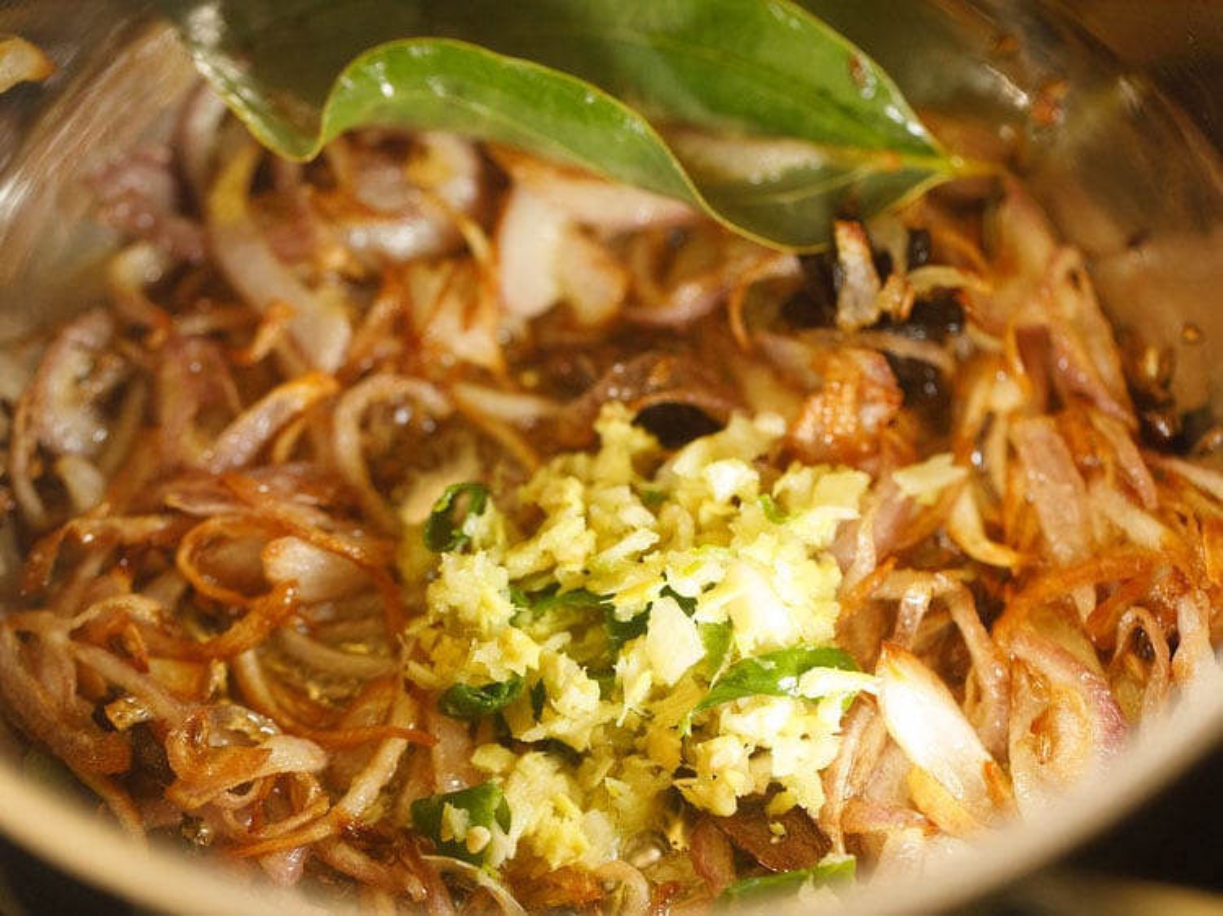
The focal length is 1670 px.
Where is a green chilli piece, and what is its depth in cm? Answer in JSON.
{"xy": [772, 675], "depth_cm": 18.7}
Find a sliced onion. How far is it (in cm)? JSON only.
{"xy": [268, 269], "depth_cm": 23.0}
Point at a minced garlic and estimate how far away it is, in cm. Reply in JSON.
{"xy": [646, 634], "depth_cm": 18.9}
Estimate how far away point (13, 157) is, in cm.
21.9
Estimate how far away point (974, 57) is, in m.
0.23
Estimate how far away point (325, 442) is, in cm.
22.1
